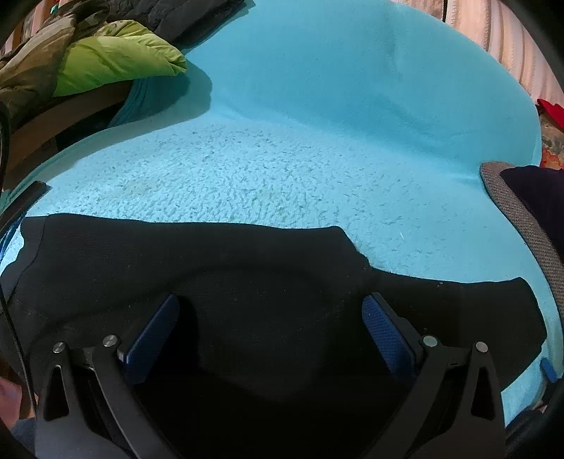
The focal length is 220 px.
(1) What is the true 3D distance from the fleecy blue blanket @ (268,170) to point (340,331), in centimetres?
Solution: Straight line: 20 centimetres.
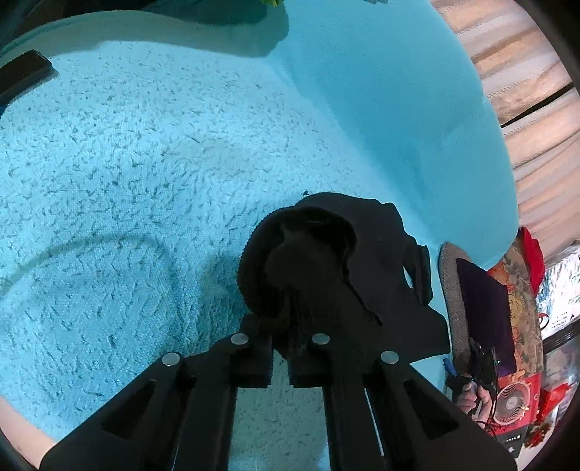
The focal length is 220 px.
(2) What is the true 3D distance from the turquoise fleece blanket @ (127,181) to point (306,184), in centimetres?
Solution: Straight line: 17 centimetres.
